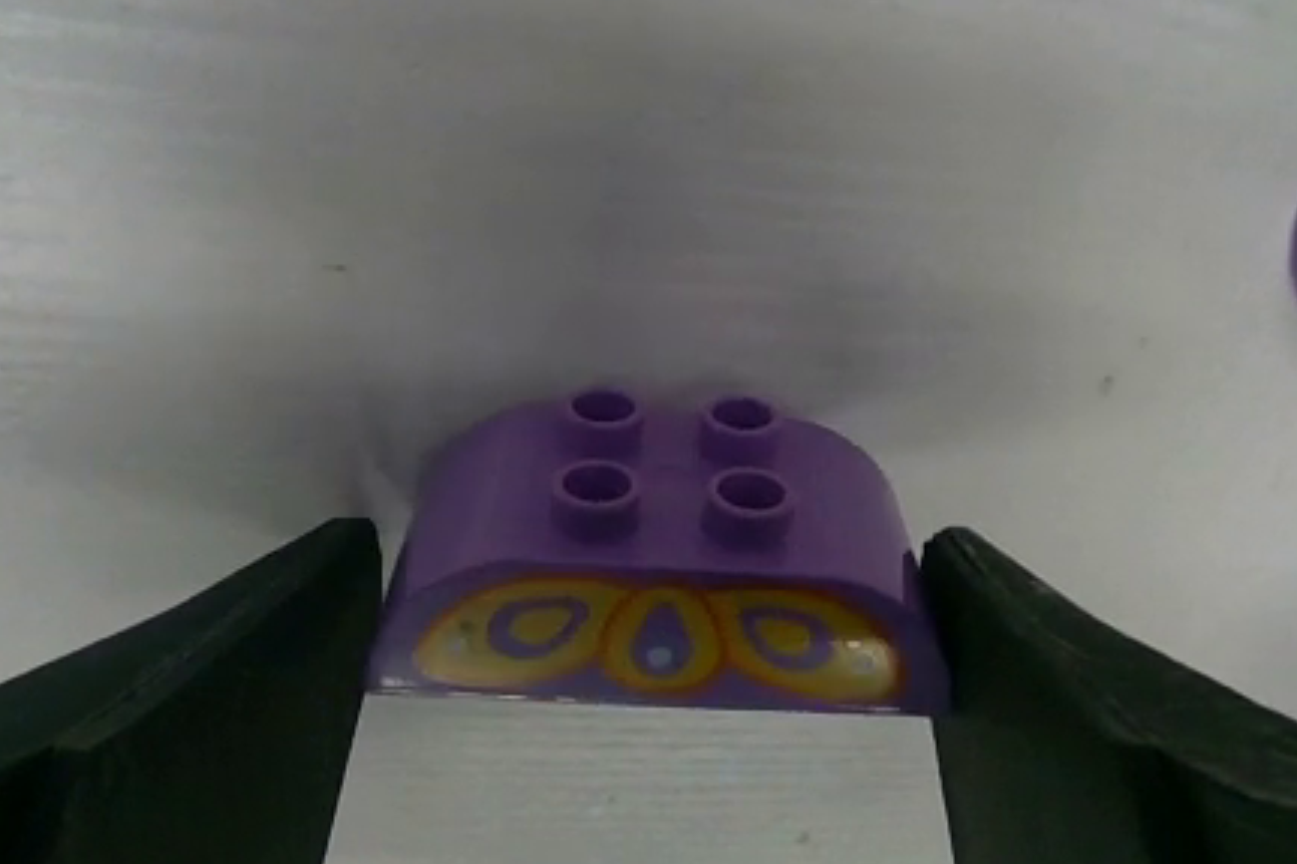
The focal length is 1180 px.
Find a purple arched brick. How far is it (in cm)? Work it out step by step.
Position in the image: (657, 534)
Opposite edges: (407, 533), (911, 564)
Size in the image = sqrt((911 - 407)^2 + (564 - 533)^2) = 505 px
Physical size ≈ 5.5 cm
Depth = focal length * physical size / size in the image = 1180 * 5.5 / 505 = 12.9 cm
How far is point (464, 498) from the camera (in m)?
0.129
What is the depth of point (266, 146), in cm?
12.4
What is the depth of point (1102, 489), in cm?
17.6
